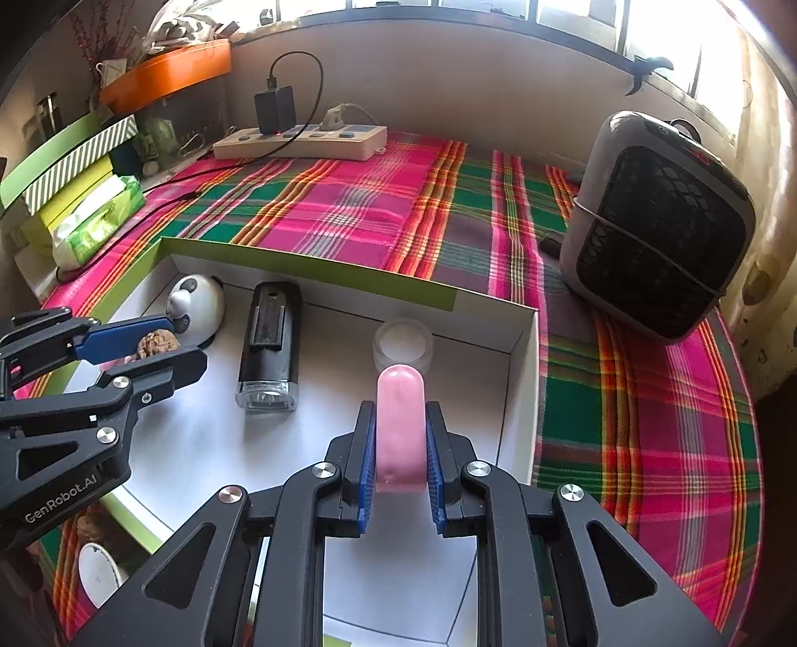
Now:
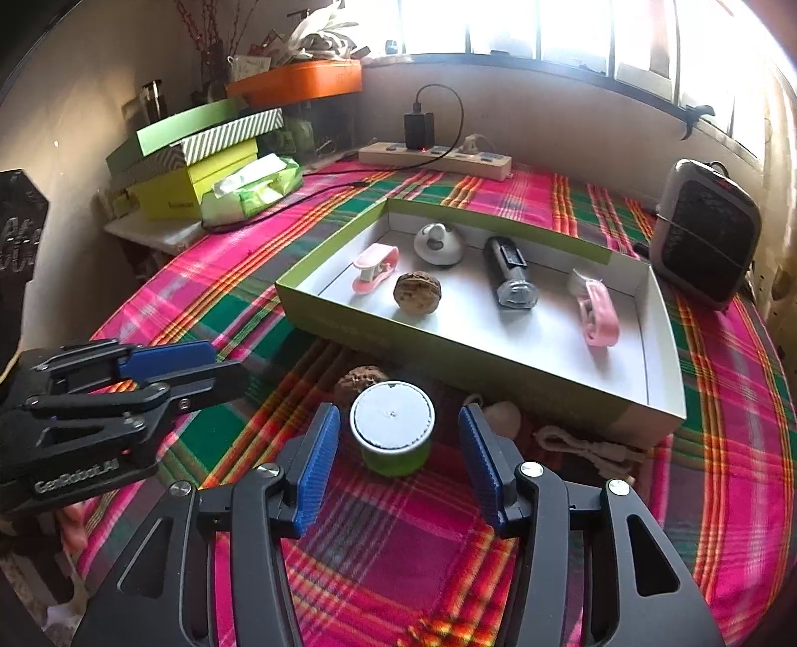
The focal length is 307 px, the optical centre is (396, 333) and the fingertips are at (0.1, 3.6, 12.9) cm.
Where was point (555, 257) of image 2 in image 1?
[369, 303]
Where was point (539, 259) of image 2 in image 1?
[344, 306]
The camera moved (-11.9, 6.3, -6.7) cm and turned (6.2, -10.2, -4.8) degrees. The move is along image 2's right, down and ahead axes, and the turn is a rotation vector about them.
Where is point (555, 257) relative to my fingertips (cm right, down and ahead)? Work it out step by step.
In image 1: (369, 303)
Lens distortion: too large to triangulate
Depth ≈ 22.2 cm
Right of the camera ≈ 13.1 cm
Down from the camera ≈ -6.3 cm
From the fingertips = (right, down, depth) - fingertips = (13.1, -6.3, 22.2) - (0.1, 3.6, 12.9) = (13.0, -9.9, 9.3) cm
Between the fingers? no
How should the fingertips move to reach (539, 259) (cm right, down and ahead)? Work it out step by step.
In image 1: (344, 306)
Lens distortion: too large to triangulate
Depth ≈ 23.0 cm
Right of the camera ≈ 11.9 cm
Down from the camera ≈ -6.2 cm
From the fingertips = (right, down, depth) - fingertips = (11.9, -6.2, 23.0) - (0.1, 3.6, 12.9) = (11.8, -9.8, 10.1) cm
Between the fingers? no
